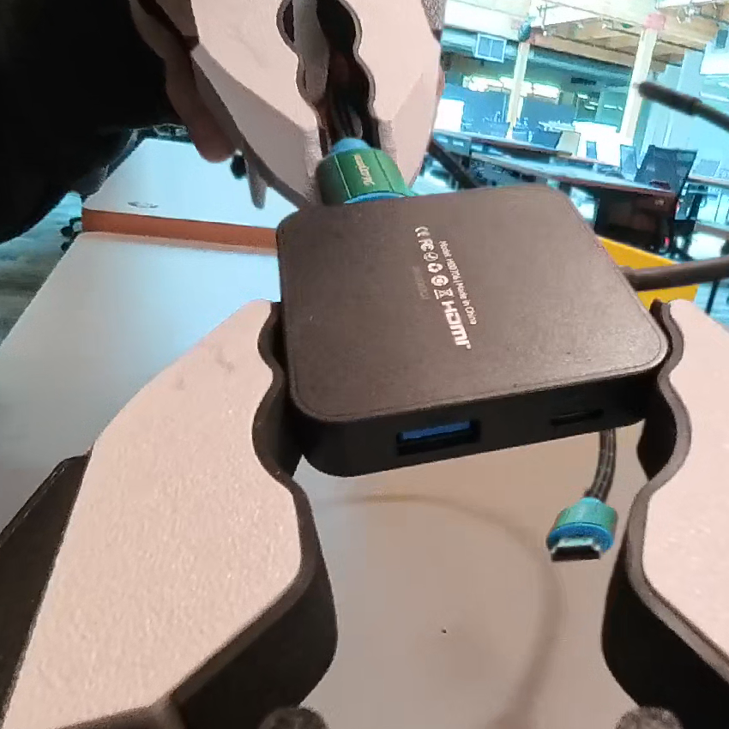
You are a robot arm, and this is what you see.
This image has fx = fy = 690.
The surface at (x=438, y=419) is at a depth of 101 mm.
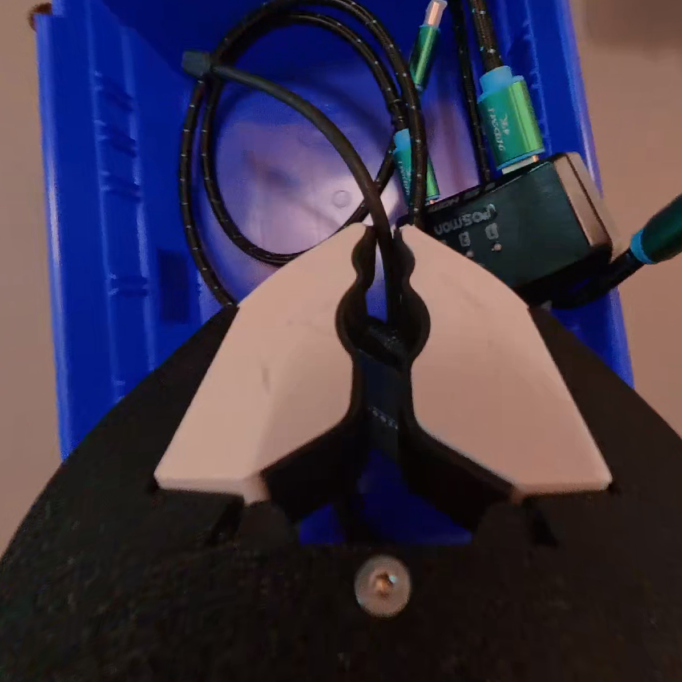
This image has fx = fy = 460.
The surface at (x=298, y=64) is at a depth of 264 mm.
